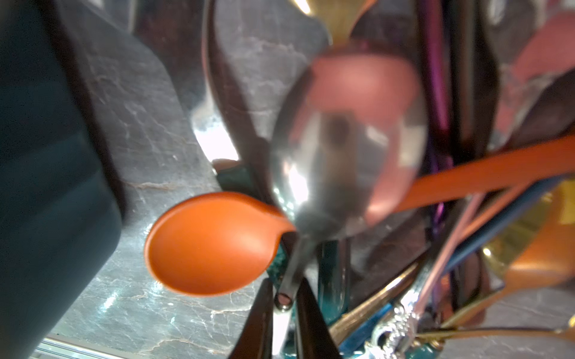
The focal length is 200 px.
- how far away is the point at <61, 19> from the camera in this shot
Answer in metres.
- 0.061 m
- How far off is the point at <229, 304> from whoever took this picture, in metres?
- 0.132 m
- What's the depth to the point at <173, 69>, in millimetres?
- 64 mm
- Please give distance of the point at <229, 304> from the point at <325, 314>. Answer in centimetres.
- 6.8 cm
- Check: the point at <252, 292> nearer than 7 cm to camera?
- No
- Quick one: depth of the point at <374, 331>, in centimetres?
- 8.7 cm
